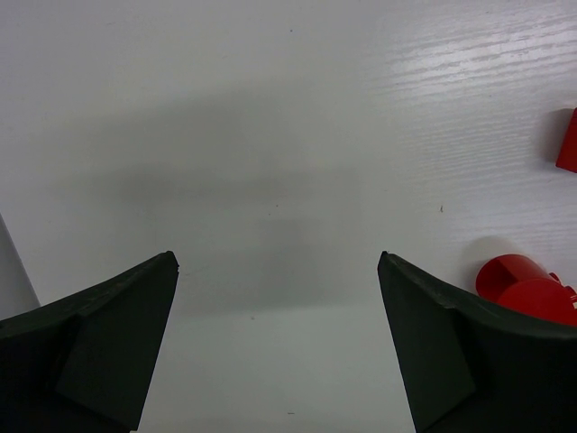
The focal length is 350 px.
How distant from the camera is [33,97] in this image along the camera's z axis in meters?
0.223

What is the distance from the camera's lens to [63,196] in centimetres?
24.3

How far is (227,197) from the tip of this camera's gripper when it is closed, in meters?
0.091

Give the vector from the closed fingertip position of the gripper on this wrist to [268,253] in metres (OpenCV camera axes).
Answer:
(-0.009, 0.006, 0.086)

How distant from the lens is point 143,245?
0.809ft

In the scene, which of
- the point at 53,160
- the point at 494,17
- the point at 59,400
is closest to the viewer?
the point at 59,400

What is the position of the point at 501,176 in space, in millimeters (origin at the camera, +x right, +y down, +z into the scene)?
(120, -23, 201)

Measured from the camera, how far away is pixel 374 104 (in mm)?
198

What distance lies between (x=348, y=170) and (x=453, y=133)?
2.44 inches

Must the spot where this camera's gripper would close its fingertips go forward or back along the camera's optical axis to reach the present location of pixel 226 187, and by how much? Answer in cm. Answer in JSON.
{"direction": "forward", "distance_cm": 7.6}

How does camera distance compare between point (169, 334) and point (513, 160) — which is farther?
point (169, 334)

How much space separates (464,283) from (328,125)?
132mm

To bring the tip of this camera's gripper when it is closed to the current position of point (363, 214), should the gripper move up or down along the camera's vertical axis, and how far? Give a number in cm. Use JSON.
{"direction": "up", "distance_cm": 2.0}

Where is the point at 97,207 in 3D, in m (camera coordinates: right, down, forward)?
(-0.134, -0.007, 0.242)

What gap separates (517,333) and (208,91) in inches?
7.69

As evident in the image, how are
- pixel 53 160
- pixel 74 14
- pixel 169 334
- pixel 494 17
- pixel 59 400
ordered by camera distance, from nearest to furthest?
pixel 59 400 → pixel 494 17 → pixel 74 14 → pixel 53 160 → pixel 169 334

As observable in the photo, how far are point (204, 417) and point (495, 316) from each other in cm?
28.3

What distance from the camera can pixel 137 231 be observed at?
24.4 cm

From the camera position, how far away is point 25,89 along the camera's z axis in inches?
8.77

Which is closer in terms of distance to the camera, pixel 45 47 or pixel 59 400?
pixel 59 400

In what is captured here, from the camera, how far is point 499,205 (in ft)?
0.675

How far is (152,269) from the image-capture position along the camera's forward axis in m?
0.127

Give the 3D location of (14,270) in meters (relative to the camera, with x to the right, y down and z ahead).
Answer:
(-0.219, 0.042, 0.276)

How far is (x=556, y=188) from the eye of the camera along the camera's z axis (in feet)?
0.652

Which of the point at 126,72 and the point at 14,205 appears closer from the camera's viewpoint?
the point at 126,72

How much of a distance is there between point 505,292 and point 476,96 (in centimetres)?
10.8

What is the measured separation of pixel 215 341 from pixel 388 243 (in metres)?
0.147
